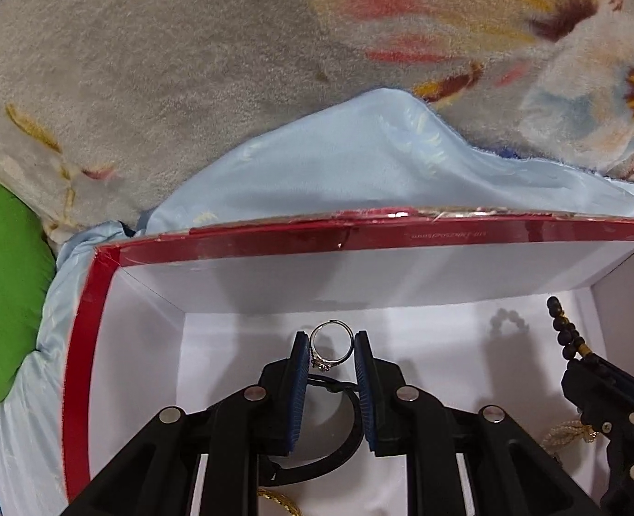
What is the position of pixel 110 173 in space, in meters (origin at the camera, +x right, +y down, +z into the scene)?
(-0.172, -0.070, 0.181)

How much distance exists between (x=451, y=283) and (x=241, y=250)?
0.336 feet

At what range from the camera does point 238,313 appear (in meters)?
0.177

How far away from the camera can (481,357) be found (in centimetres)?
14.2

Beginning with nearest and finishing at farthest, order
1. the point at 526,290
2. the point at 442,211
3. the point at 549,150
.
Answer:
1. the point at 442,211
2. the point at 526,290
3. the point at 549,150

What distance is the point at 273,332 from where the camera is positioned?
17.0 cm

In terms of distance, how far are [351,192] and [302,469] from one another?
0.149 meters

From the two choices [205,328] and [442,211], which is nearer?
[442,211]

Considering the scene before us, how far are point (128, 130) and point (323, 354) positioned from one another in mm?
198

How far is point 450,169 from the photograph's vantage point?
133mm

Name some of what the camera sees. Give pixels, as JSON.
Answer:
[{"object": "red-rimmed box", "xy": [82, 358]}, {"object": "silver ring", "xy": [331, 342]}]

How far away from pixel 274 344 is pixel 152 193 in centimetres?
16.6

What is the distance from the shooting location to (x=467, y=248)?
0.104 meters

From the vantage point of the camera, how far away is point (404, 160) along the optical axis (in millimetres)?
140

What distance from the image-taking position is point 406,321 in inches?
6.32

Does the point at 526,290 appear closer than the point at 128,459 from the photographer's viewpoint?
No

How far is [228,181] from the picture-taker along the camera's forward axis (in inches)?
6.92

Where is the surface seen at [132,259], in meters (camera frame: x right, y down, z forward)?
(-0.091, 0.000, 0.119)
